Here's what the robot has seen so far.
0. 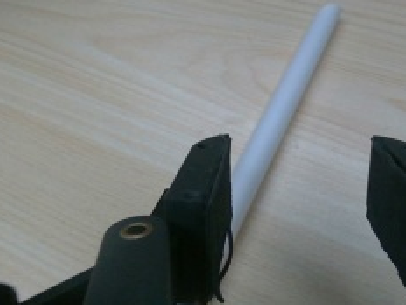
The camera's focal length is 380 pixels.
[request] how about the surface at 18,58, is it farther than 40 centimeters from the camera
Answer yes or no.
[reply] No.
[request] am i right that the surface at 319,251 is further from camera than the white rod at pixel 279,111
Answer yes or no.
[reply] No.
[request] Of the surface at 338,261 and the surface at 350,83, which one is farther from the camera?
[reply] surface at 350,83
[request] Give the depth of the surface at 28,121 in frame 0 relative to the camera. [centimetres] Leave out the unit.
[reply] 19.5
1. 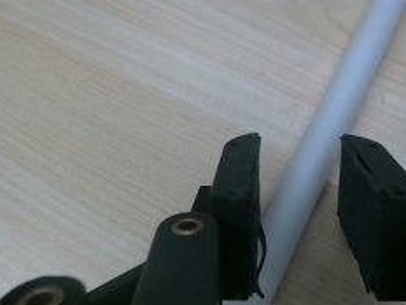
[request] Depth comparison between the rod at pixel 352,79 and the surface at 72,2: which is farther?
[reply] surface at 72,2
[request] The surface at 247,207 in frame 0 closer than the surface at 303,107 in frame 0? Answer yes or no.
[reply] Yes.
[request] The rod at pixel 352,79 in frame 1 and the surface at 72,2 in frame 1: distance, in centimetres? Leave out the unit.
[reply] 11.9
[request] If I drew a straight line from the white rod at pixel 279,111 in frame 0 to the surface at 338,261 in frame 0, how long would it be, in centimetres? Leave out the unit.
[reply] 6.4
